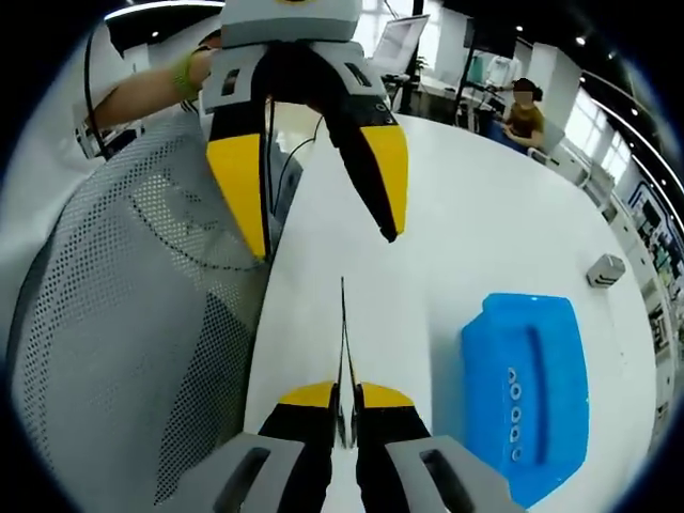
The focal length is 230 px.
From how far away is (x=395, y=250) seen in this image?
0.704 ft

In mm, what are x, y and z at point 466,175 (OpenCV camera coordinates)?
(208, -166, 320)

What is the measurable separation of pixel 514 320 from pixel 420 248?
117mm

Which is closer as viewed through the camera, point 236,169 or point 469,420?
point 236,169

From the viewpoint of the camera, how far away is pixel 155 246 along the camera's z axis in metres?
0.112

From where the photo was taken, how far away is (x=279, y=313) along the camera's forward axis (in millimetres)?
172

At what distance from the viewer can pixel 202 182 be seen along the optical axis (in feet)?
0.465

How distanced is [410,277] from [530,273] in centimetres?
17.3

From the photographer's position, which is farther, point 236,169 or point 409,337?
point 409,337

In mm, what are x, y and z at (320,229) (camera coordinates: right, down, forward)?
(-25, -44, 225)

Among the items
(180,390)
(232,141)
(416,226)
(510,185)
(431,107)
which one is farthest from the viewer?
(431,107)

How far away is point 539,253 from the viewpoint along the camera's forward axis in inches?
9.20

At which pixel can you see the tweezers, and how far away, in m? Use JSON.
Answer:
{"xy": [342, 332], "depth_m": 0.166}

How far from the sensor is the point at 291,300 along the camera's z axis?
0.588 ft

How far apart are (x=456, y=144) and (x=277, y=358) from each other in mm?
530

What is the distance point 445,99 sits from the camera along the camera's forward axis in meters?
1.625

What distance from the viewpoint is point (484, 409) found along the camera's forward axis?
0.356 ft

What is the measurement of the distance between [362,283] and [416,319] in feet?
0.177
